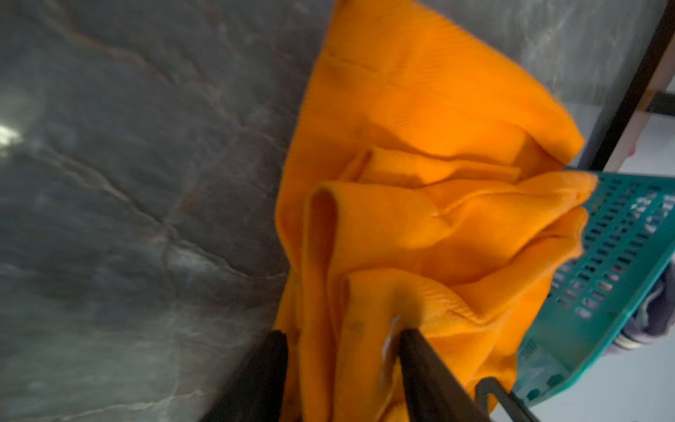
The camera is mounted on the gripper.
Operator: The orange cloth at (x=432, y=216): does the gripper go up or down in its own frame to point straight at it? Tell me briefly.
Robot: Shift up.
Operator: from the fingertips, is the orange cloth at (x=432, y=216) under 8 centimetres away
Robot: Yes
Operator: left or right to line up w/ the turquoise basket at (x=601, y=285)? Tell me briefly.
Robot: Right, no doubt.
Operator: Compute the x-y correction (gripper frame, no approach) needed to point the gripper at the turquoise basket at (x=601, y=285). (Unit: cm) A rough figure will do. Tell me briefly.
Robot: It's 23 centimetres to the right and 6 centimetres down.
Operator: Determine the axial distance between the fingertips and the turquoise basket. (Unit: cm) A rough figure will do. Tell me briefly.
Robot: 10 centimetres from the fingertips.
